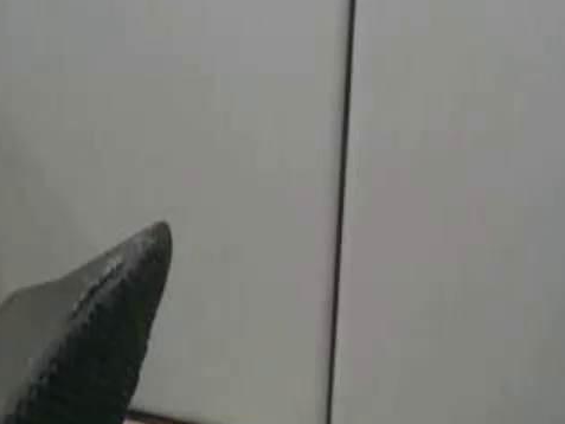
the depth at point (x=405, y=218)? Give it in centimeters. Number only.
70.2
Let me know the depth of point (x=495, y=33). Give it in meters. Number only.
0.608
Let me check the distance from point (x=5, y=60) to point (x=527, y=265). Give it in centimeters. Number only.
69.2
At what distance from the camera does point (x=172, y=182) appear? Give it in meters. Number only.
0.787
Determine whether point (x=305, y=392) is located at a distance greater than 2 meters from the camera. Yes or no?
No.
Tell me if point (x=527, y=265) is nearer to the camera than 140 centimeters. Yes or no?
Yes.
